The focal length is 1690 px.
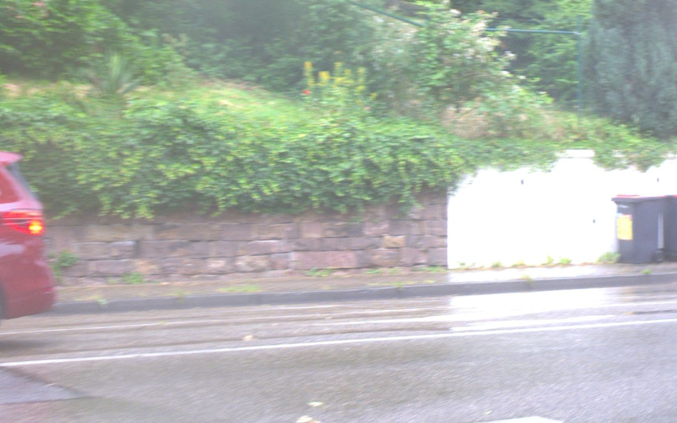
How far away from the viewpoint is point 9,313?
497 inches

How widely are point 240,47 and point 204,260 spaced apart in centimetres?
656

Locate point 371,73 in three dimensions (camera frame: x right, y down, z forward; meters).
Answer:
(0.51, -2.14, 26.40)

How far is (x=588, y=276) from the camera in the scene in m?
25.5

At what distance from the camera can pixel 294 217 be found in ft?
74.6

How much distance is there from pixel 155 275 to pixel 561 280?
5338 millimetres

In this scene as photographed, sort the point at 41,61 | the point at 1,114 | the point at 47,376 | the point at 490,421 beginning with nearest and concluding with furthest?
1. the point at 490,421
2. the point at 47,376
3. the point at 1,114
4. the point at 41,61

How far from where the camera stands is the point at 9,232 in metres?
12.7

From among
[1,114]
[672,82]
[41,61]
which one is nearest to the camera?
[1,114]

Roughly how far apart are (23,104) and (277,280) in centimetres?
414

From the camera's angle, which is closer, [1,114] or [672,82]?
[1,114]

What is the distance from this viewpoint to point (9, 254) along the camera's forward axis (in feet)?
41.4

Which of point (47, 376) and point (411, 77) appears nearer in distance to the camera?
point (47, 376)

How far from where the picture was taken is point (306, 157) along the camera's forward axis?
2261cm

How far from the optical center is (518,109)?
24.9m

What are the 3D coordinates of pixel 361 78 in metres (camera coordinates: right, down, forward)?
(0.34, -1.98, 25.40)

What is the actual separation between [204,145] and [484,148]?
4.64 m

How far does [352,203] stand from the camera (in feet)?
75.8

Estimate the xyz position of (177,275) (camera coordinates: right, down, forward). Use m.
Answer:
(-2.09, 0.83, 21.89)

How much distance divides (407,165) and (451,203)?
1082 mm

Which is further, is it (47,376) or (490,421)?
(47,376)

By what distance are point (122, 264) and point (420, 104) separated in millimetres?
6147

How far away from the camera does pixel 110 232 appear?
70.3 feet
